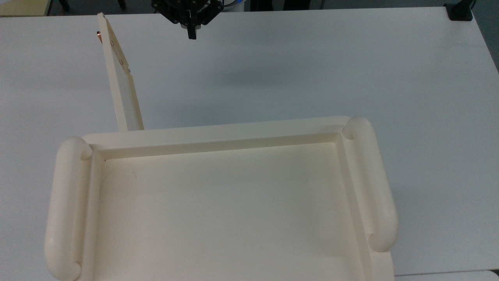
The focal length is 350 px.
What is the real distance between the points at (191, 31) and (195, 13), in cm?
6.4
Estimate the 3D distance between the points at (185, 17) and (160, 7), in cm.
4.6
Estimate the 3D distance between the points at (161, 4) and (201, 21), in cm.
7.6
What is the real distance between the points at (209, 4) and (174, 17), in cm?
7.1
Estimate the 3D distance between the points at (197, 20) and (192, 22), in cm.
1.0
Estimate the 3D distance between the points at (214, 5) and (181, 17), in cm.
6.6
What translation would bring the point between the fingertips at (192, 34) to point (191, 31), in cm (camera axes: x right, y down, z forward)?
-0.1, -0.1, -1.5
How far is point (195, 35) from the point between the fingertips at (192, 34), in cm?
1.6
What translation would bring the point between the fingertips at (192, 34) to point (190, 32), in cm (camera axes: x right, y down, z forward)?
-0.2, 0.1, -1.7
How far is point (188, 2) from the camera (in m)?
0.60
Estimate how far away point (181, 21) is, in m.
0.65
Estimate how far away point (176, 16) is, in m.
0.64
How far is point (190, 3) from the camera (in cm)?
60.5
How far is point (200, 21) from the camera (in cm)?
64.9
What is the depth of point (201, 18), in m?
0.64
